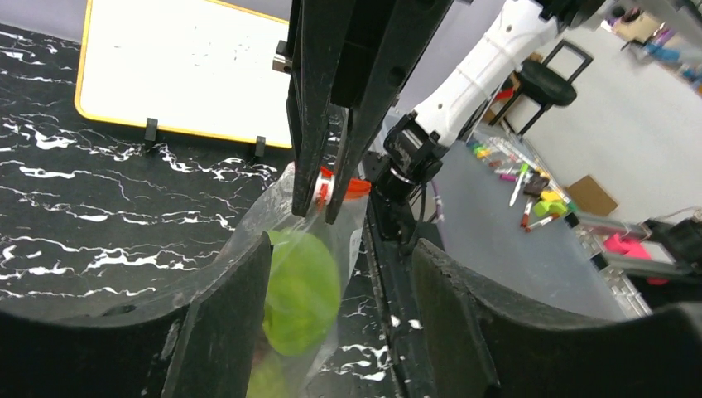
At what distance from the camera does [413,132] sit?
0.508 meters

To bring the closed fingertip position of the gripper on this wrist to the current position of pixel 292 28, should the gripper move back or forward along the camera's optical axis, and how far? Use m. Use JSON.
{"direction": "forward", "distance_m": 0.046}

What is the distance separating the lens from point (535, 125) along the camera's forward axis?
103.19 inches

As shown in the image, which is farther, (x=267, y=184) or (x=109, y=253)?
(x=267, y=184)

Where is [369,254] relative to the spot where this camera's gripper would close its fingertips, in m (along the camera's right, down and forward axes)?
(0.038, 0.056, 0.365)

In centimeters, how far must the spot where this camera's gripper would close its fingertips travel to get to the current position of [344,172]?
4.4

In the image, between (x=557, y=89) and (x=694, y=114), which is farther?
(x=694, y=114)

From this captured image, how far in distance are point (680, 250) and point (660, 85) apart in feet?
5.602

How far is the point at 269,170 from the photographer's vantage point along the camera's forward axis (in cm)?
54.9

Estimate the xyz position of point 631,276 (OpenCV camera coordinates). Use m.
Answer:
(0.625, 0.161, 0.770)

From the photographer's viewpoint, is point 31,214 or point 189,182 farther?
point 189,182

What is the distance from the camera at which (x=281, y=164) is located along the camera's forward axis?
0.567 m

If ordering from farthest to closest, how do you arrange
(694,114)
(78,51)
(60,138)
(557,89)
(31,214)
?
(694,114)
(557,89)
(78,51)
(60,138)
(31,214)

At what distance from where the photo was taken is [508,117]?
254.0 centimetres

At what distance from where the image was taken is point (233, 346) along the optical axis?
0.105 meters

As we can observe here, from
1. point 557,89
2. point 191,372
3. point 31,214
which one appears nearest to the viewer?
point 191,372

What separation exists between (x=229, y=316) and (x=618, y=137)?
8.779ft

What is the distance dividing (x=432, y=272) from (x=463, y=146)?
2.584 feet

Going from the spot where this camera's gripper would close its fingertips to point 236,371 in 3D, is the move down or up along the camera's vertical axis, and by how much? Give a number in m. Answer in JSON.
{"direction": "down", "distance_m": 0.032}

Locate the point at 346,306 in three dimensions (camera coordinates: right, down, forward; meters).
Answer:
(0.002, 0.129, 0.444)

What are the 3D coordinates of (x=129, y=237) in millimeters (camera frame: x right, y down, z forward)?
(-241, 39, 398)

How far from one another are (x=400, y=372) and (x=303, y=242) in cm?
30.0

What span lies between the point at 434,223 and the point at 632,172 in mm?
2110

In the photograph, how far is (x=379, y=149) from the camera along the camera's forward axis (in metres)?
0.689

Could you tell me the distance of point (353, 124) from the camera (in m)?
0.172

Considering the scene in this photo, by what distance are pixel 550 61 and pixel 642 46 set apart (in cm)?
54.2

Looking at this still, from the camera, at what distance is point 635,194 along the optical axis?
80.12 inches
